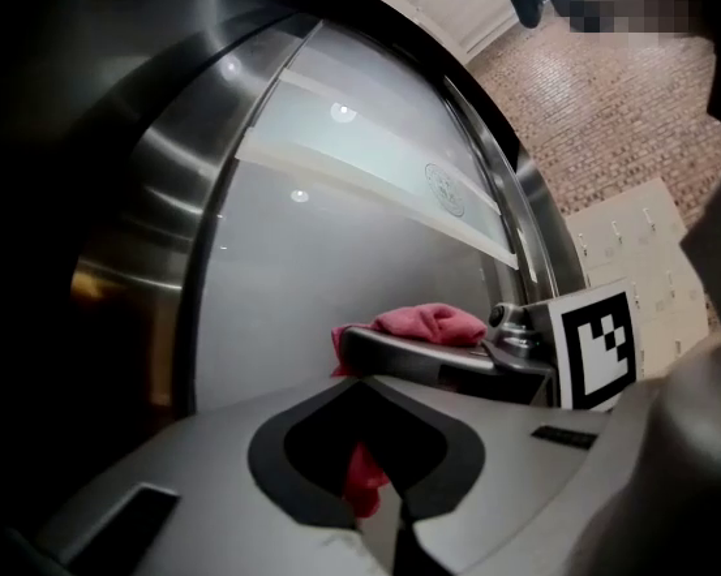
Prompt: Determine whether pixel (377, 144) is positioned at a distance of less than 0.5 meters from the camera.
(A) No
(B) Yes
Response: B

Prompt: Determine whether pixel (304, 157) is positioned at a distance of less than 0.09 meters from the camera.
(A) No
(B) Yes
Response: A

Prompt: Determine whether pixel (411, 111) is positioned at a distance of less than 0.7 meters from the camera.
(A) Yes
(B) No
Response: A

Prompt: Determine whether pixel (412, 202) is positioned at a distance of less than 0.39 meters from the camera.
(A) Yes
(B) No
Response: A

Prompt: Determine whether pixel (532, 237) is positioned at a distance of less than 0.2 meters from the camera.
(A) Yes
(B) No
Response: B

